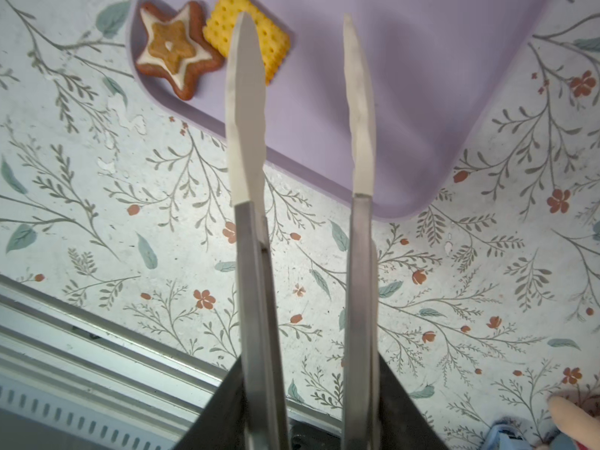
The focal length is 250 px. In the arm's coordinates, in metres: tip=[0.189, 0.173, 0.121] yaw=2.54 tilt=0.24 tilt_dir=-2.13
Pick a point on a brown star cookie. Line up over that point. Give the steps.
Brown star cookie: pixel (177, 57)
Where the gripper would land: (313, 254)
Error right in the picture ≈ -0.082 m
Error up in the picture ≈ 0.125 m
Picture right, in the arm's axes = (cos(yaw), sin(yaw)) = (cos(2.54), sin(2.54)) = (-0.824, 0.566)
Picture up, in the arm's axes = (-sin(yaw), cos(yaw)) = (-0.566, -0.824)
Move = error right * picture right + error up * picture up = -0.082 * (-0.824, 0.566) + 0.125 * (-0.566, -0.824) = (-0.003, -0.149) m
Goal = tip + move = (0.189, 0.173) + (-0.003, -0.149) = (0.186, 0.024) m
Distance to move = sqrt((-0.003)^2 + (-0.149)^2) = 0.149 m
Lined up already (within 0.02 m)? 0.149 >= 0.02, so no
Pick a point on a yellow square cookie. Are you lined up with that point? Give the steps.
Yellow square cookie: pixel (274, 42)
Where the gripper would land: (313, 254)
Error right in the picture ≈ -0.025 m
Error up in the picture ≈ 0.136 m
Picture right, in the arm's axes = (cos(yaw), sin(yaw)) = (cos(2.54), sin(2.54)) = (-0.824, 0.566)
Picture up, in the arm's axes = (-sin(yaw), cos(yaw)) = (-0.566, -0.824)
Move = error right * picture right + error up * picture up = -0.025 * (-0.824, 0.566) + 0.136 * (-0.566, -0.824) = (-0.056, -0.126) m
Goal = tip + move = (0.189, 0.173) + (-0.056, -0.126) = (0.133, 0.047) m
Distance to move = sqrt((-0.056)^2 + (-0.126)^2) = 0.138 m
Lined up (within 0.02 m)? 0.138 >= 0.02, so no
